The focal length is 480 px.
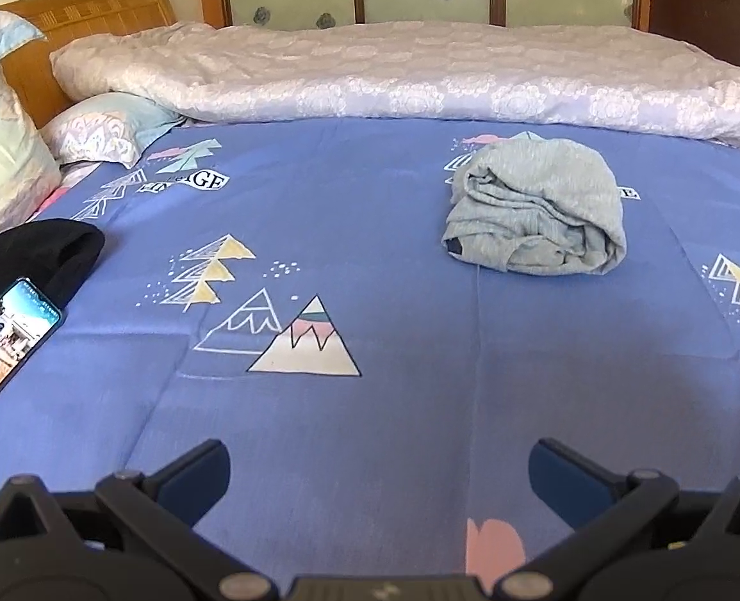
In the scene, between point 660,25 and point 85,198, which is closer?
point 85,198

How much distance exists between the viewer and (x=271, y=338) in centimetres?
39.9

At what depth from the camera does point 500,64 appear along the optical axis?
3.059 feet

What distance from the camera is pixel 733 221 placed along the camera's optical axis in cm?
53.2

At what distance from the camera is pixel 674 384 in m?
0.32

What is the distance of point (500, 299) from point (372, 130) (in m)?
0.52

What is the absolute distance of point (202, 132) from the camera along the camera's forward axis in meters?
0.92

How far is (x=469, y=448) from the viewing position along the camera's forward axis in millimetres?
293

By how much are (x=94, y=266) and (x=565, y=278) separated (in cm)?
54.1

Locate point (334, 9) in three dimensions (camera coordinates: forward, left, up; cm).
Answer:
(194.3, 17.3, 136.5)

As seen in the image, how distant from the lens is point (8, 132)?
2.034ft

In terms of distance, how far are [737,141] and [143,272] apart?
1116 mm

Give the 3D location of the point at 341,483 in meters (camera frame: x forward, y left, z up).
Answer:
(0.279, 0.018, -0.112)

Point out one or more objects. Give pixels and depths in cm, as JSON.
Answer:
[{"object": "quilt", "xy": [438, 79], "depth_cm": 86.2}, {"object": "blue bed sheet", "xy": [374, 393], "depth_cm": 34.1}, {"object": "pants", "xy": [537, 214], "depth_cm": 43.6}]

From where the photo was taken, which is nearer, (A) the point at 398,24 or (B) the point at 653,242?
(B) the point at 653,242

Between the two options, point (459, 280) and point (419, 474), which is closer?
point (419, 474)

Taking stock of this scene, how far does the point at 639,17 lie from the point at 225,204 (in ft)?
7.07

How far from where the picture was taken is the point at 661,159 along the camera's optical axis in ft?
2.30
